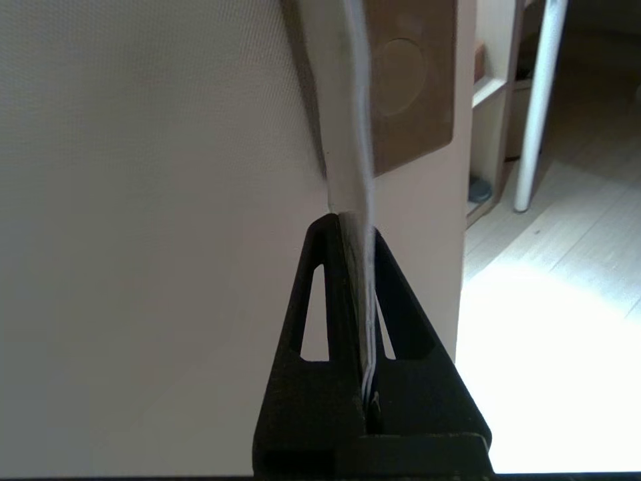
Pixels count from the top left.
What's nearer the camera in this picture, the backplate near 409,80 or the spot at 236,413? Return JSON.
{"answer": "backplate near 409,80"}

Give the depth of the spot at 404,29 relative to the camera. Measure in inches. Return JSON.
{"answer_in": 7.9}

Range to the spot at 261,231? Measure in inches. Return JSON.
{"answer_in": 9.8}

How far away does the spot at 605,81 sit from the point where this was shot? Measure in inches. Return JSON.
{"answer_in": 67.2}

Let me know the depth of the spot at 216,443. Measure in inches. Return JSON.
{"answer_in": 14.1}

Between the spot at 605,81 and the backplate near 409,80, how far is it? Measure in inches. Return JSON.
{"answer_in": 74.6}

